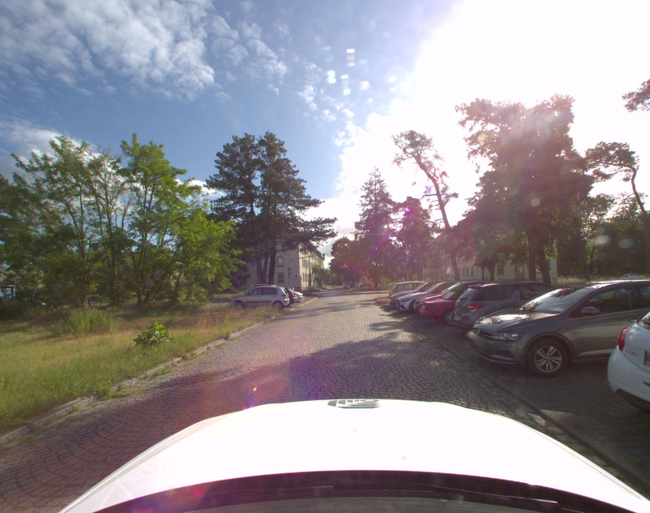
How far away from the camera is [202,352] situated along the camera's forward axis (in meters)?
8.03

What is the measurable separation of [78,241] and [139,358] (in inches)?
710

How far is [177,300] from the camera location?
731 inches

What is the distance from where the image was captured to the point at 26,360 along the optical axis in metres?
7.06

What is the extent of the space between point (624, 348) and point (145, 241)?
20.0m

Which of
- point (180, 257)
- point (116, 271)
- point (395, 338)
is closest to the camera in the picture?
point (395, 338)

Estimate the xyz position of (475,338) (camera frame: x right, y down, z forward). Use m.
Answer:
(2.81, 1.50, 5.53)

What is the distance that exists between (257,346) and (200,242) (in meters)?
12.9

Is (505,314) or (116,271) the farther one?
(116,271)

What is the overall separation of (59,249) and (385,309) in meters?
17.9

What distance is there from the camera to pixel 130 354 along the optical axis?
6.74 metres

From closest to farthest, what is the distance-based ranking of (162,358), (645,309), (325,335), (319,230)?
(645,309)
(162,358)
(325,335)
(319,230)

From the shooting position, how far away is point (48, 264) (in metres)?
18.5

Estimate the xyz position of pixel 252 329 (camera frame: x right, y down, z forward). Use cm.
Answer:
(-265, 268, 1175)

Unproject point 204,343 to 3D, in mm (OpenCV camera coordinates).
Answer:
(-3218, 2306, 8565)

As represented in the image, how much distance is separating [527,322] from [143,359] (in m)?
7.08

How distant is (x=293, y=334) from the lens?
9.53 m

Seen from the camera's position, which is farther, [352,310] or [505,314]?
[352,310]

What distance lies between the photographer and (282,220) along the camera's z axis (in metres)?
39.3

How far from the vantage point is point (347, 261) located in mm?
75306

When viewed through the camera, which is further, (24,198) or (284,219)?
(284,219)

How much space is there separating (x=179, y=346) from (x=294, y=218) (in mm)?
32309

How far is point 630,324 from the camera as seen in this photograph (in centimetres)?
305
